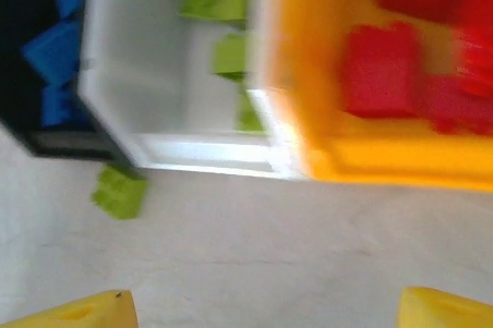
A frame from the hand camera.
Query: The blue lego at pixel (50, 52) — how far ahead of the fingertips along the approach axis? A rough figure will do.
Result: 243 mm
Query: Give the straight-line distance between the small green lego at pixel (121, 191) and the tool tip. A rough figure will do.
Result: 235 mm
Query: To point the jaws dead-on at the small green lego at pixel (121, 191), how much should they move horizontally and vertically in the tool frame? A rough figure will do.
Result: 100 mm left / 89 mm down
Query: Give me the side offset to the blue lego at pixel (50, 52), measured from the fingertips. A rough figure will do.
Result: 155 mm left
